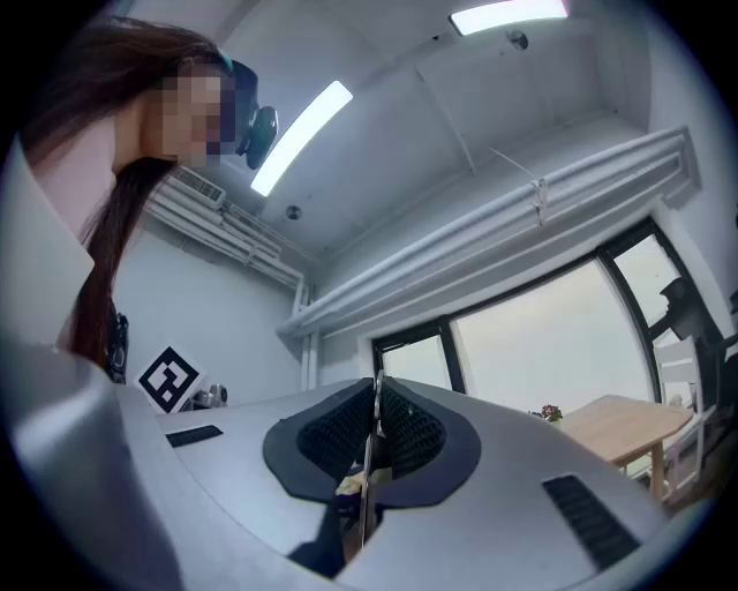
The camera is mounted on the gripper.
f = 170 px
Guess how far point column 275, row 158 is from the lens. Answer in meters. 1.139 m
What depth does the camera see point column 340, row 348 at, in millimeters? 2057 mm
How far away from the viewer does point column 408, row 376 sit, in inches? 67.3 in
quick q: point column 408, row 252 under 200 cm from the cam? Yes
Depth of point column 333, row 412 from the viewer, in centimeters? 6.8 cm
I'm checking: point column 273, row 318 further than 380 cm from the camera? No
